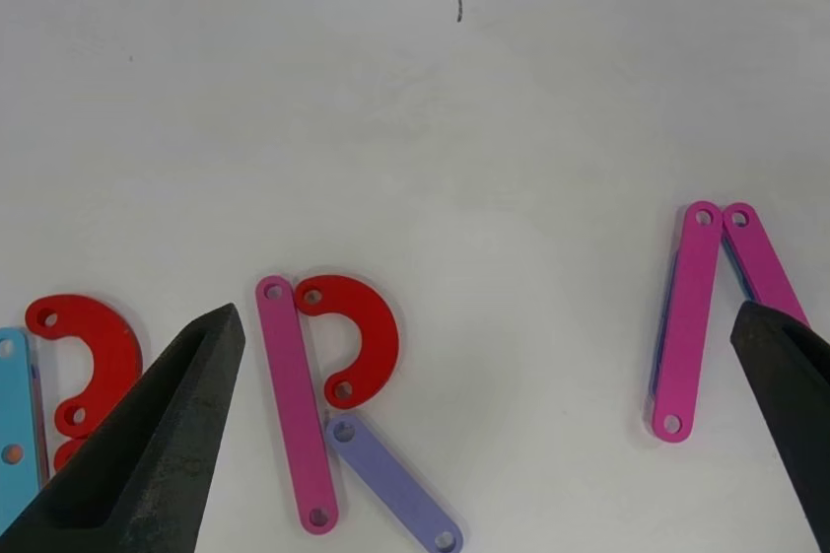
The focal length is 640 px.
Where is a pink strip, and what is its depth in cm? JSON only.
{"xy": [295, 404], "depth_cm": 31.2}
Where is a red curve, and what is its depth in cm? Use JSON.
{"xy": [381, 338], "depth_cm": 32.5}
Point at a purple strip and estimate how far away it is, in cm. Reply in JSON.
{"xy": [393, 488], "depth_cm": 30.7}
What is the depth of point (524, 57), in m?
0.38
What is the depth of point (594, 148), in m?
0.36
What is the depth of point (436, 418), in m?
0.32
